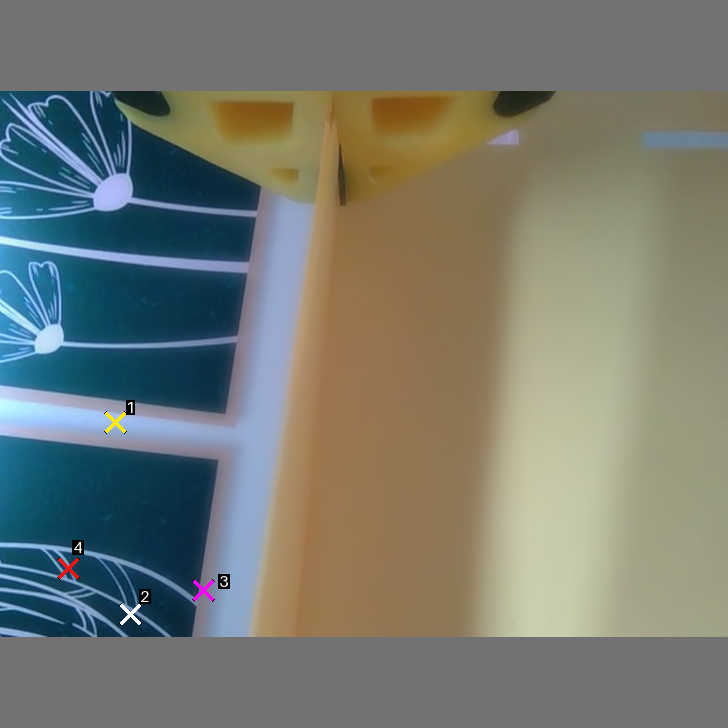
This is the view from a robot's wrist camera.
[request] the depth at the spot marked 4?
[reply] roughly 44.5cm
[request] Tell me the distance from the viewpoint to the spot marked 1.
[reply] roughly 46.3cm
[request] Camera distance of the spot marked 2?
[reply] roughly 45.4cm
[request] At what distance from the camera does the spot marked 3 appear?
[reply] roughly 47.1cm
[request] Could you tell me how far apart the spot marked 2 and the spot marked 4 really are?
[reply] roughly 6.8cm
